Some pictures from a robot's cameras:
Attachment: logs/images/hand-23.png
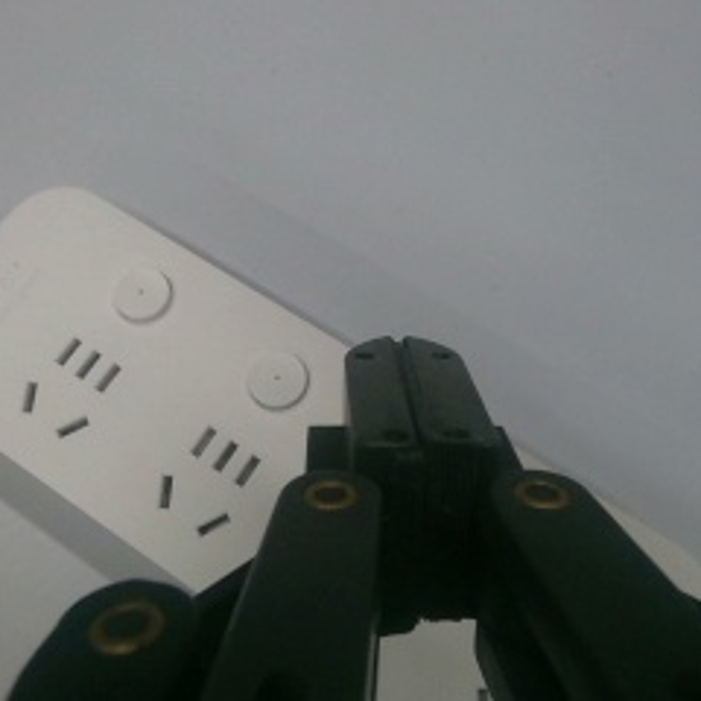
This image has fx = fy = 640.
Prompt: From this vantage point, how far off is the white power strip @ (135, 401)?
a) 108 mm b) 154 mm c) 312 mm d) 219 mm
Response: b

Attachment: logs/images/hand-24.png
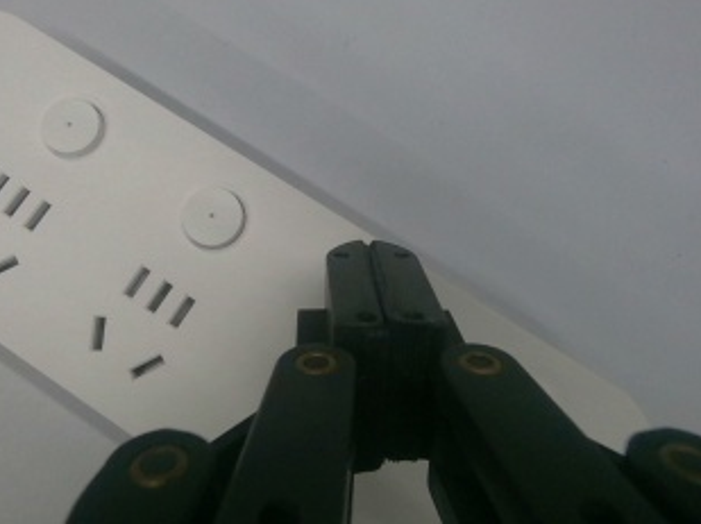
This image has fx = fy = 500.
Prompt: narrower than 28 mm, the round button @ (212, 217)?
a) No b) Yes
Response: b

